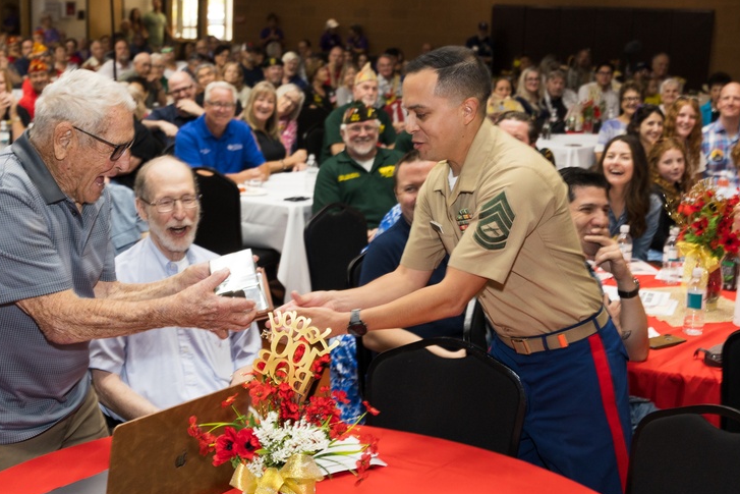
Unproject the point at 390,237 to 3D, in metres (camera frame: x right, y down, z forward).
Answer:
(0.07, -0.03, 3.33)

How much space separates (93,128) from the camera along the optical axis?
215 centimetres

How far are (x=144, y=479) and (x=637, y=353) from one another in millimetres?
2011

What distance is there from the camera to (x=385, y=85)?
13023 millimetres

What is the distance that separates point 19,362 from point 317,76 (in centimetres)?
971

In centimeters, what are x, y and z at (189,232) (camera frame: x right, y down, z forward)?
(-61, -5, 315)

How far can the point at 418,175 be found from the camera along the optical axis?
365 centimetres

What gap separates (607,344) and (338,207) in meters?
2.32

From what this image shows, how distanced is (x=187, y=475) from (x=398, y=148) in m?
5.46

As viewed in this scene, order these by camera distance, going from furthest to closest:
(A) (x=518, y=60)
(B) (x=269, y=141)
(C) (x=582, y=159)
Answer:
1. (A) (x=518, y=60)
2. (C) (x=582, y=159)
3. (B) (x=269, y=141)

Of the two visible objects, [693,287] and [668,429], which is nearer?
[668,429]

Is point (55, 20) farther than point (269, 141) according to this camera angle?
Yes

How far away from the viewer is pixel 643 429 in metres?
2.35

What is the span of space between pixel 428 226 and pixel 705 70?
14.2 metres

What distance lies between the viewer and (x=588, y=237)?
332 centimetres

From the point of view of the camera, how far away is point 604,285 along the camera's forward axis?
4239 mm

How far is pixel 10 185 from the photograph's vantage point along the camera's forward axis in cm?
211

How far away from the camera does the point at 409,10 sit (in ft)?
60.0

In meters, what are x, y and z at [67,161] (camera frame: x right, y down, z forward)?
(-0.72, -0.20, 2.20)

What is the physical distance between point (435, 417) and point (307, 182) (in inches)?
166

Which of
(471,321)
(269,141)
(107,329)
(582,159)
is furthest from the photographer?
(582,159)

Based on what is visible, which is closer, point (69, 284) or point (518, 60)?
point (69, 284)

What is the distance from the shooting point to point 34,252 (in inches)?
83.3
